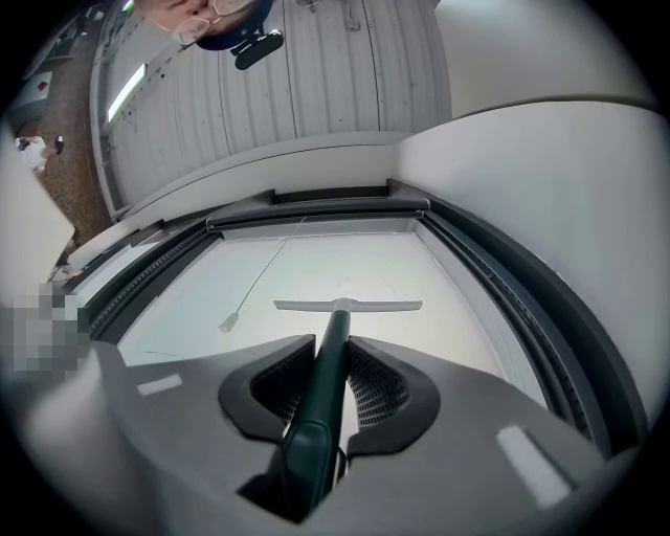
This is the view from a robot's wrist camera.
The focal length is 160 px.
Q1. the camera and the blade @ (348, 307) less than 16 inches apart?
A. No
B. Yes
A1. B

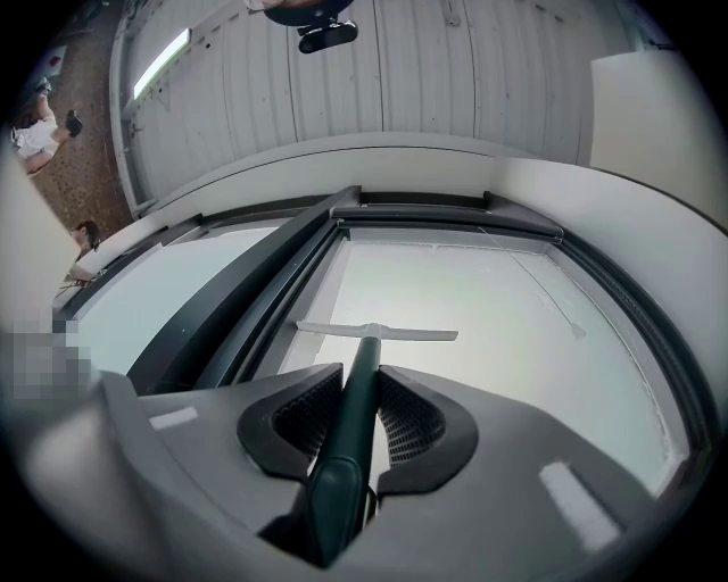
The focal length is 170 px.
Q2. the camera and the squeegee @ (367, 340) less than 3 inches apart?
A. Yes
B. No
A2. B

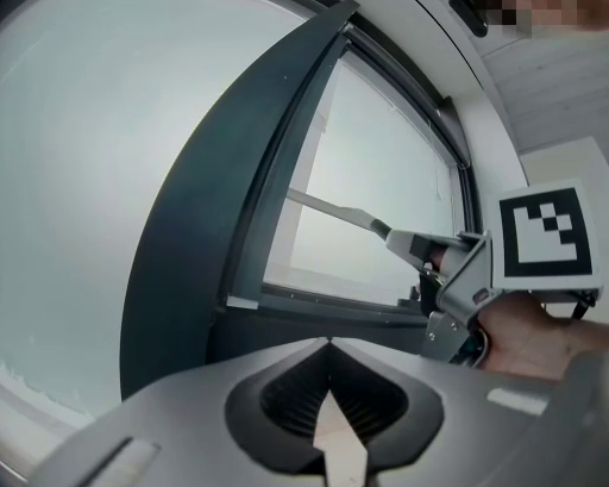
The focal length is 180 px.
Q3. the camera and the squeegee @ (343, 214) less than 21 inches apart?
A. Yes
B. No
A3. A

